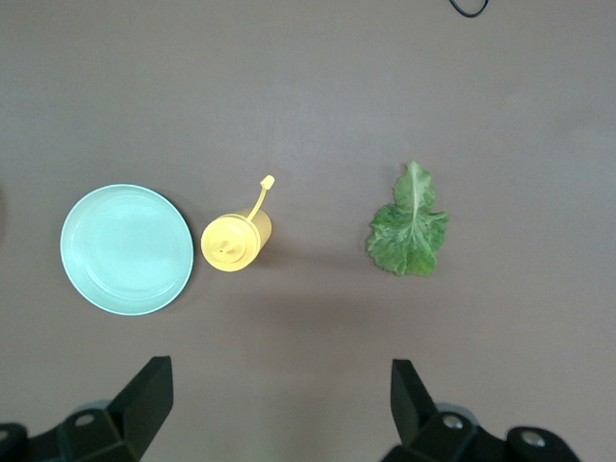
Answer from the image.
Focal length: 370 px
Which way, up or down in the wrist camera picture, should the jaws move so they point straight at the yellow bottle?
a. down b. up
b.
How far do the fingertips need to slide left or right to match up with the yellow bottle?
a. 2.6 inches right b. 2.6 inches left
b.
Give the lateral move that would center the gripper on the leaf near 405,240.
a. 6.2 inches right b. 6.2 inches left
a.
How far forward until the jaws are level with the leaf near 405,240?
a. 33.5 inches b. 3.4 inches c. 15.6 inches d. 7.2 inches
c.
